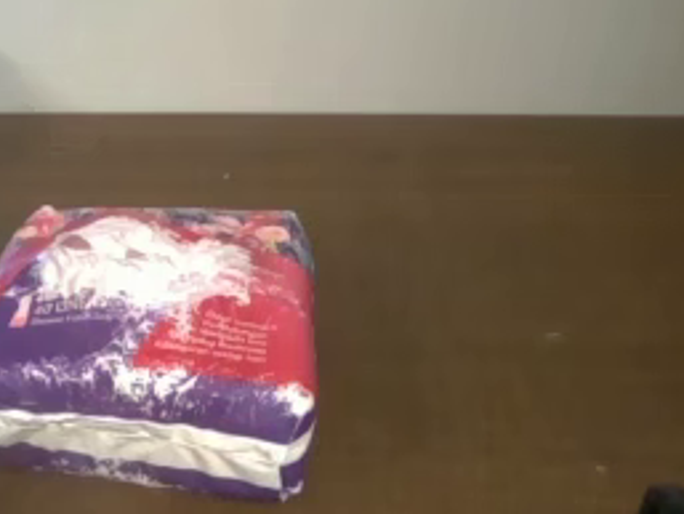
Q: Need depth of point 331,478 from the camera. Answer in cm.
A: 33.2
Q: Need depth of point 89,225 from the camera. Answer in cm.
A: 33.5
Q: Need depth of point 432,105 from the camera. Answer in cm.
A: 63.7
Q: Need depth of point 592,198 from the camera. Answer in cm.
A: 54.3
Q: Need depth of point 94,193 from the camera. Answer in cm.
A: 50.9
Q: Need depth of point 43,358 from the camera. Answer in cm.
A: 29.1
